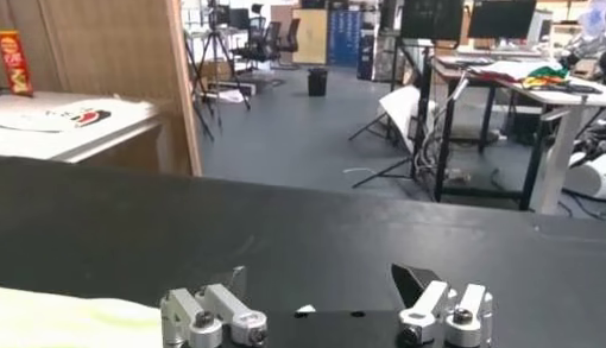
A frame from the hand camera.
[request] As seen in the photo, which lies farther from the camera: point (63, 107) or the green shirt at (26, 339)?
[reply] Point (63, 107)
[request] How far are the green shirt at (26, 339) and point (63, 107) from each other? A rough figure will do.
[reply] 96 cm
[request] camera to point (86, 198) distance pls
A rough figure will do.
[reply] 60 cm
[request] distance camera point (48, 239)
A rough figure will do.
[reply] 50 cm
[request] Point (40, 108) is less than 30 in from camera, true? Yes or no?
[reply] No
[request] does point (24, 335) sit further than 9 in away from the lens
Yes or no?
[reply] Yes
